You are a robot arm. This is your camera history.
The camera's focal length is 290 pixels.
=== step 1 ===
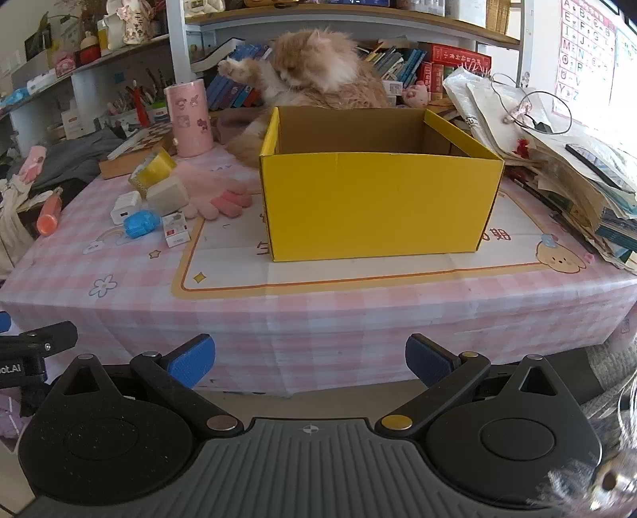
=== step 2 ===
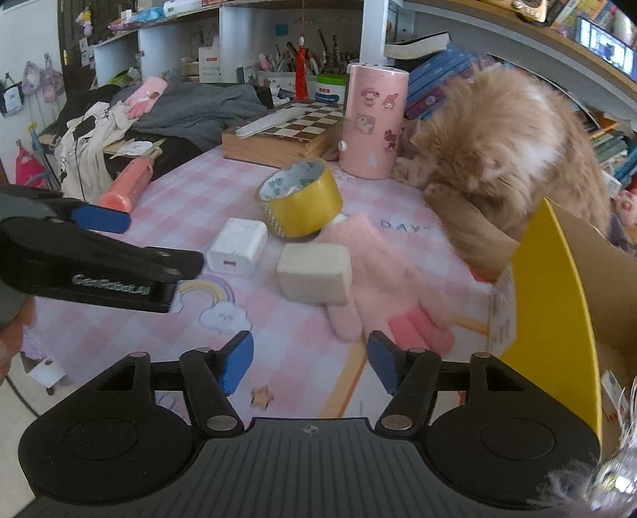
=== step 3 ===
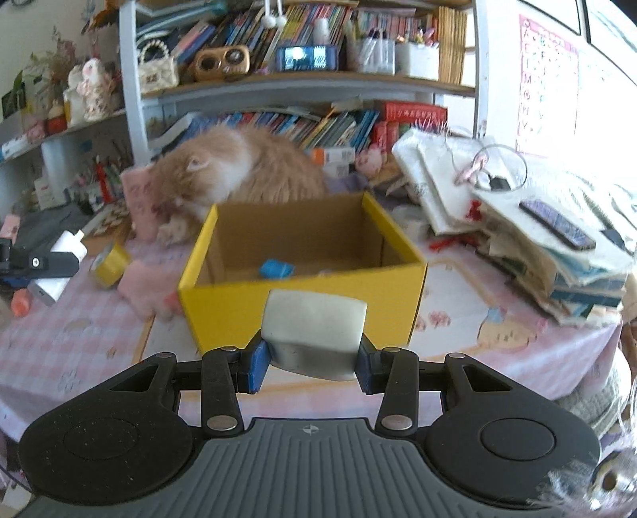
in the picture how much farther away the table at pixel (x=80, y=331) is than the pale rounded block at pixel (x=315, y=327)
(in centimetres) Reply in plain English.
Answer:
Subtracting the depth of the pale rounded block at pixel (x=315, y=327) from that of the table at pixel (x=80, y=331) gives 23.3 centimeters.
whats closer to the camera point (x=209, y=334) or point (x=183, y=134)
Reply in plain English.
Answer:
Between point (x=209, y=334) and point (x=183, y=134), the one closer to the camera is point (x=209, y=334).
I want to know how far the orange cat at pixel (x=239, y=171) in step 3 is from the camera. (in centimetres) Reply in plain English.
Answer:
The range from the camera to the orange cat at pixel (x=239, y=171) in step 3 is 51.0 centimeters.
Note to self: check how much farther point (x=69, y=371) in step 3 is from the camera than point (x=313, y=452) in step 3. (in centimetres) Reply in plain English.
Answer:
Subtracting the depth of point (x=313, y=452) in step 3 from that of point (x=69, y=371) in step 3 gives 23.9 centimeters.
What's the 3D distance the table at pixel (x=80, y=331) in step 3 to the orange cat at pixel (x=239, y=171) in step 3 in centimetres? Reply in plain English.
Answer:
The Euclidean distance from the table at pixel (x=80, y=331) in step 3 to the orange cat at pixel (x=239, y=171) in step 3 measures 38.7 centimeters.
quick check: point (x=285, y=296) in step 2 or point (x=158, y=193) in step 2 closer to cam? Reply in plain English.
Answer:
For point (x=285, y=296) in step 2 versus point (x=158, y=193) in step 2, closer to the camera is point (x=285, y=296) in step 2.
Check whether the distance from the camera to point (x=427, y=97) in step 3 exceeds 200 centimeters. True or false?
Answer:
False
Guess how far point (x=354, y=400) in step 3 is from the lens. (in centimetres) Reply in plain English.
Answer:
Point (x=354, y=400) in step 3 appears at a camera distance of 27.9 centimeters.
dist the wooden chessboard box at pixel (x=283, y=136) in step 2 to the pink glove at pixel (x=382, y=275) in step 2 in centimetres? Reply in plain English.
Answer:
The distance of the wooden chessboard box at pixel (x=283, y=136) in step 2 from the pink glove at pixel (x=382, y=275) in step 2 is about 26.8 centimeters.
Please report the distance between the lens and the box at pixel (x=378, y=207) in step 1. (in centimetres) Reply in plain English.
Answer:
The depth of the box at pixel (x=378, y=207) in step 1 is 26.5 centimeters.
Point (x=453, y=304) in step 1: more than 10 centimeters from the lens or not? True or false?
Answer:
True
